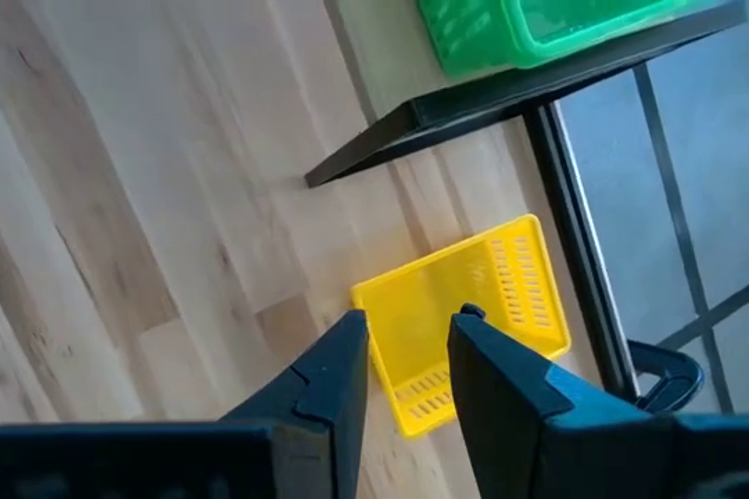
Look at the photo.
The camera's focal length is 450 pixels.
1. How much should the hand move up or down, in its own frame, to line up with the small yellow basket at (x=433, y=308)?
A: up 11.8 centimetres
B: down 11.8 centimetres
B: down 11.8 centimetres
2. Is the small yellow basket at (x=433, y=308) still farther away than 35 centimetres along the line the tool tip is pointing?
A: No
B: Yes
A: No
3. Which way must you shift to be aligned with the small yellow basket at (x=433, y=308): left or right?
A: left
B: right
B: right
